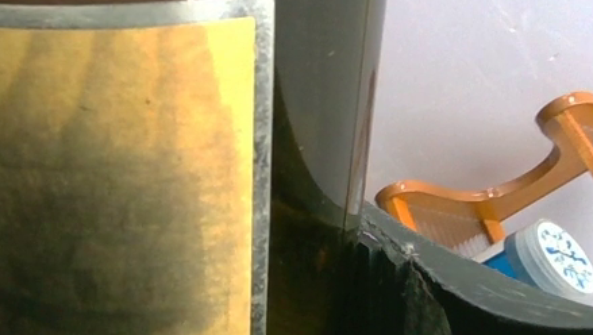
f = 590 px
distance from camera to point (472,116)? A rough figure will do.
23 in

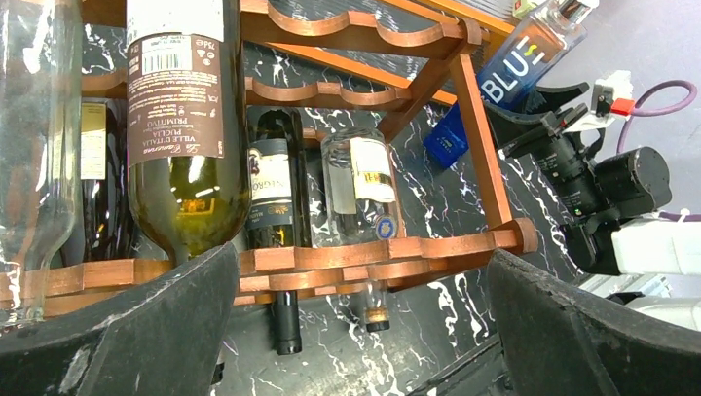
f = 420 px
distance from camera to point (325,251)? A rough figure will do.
12 in

